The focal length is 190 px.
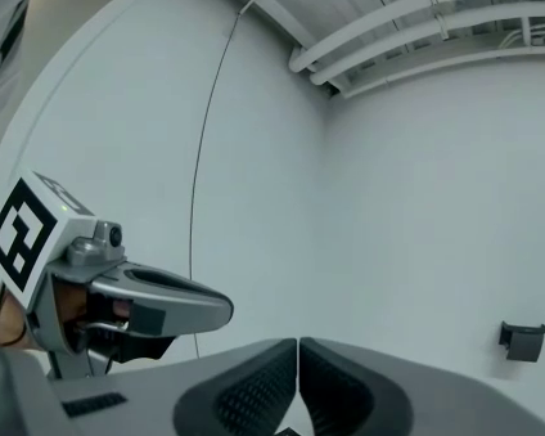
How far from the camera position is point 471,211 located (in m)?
0.597

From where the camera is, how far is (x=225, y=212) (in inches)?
33.69

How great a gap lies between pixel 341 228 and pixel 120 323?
3.703 ft

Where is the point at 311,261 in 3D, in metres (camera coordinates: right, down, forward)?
(0.249, 0.278, 1.193)

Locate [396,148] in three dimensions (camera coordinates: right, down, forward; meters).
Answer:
(0.706, -0.424, 0.978)

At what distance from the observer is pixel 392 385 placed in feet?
0.137

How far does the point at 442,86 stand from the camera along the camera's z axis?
816 millimetres

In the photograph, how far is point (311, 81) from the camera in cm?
138.3

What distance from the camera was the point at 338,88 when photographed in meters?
1.306

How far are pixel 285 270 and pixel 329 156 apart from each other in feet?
2.916

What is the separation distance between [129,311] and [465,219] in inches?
41.82

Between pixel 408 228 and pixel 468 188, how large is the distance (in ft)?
1.140

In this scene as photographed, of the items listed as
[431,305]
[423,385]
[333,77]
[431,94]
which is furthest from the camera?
[333,77]

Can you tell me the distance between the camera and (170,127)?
28.62 inches

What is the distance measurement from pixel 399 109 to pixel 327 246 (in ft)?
3.296

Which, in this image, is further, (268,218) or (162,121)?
(268,218)

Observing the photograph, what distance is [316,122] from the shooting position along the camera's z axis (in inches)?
53.93

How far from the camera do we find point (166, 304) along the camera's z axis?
0.121 metres

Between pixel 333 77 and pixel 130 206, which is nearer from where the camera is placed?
pixel 130 206

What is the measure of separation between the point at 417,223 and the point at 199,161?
1.025 meters

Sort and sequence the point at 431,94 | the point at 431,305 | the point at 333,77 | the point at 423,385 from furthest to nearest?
the point at 333,77, the point at 431,94, the point at 431,305, the point at 423,385

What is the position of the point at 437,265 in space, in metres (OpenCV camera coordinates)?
(0.716, 0.190, 0.651)

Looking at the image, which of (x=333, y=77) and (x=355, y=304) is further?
(x=333, y=77)
